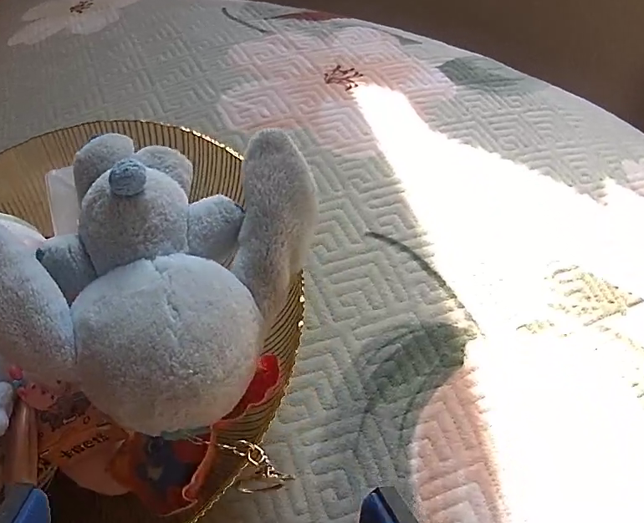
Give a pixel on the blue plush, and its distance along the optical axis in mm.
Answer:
(145, 296), 164 mm

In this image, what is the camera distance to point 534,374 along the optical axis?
0.871 feet

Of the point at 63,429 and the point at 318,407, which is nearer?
the point at 63,429

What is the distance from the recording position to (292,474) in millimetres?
229

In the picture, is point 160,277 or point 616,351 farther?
point 616,351

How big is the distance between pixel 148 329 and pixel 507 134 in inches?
13.02

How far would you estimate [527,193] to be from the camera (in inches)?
13.64

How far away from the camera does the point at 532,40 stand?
3.414 feet

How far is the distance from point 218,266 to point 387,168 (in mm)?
198

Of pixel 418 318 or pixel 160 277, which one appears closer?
pixel 160 277

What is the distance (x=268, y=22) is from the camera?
0.488 m

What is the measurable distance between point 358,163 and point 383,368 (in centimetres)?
15.3

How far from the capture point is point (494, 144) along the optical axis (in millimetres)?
376

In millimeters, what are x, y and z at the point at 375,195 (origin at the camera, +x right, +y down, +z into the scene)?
(36, -43, 337)

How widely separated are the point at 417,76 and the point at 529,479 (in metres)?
0.329

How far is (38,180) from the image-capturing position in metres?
0.291

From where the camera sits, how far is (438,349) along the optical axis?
0.893ft

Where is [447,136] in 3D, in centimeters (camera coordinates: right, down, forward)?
(9.7, -9.6, 37.8)
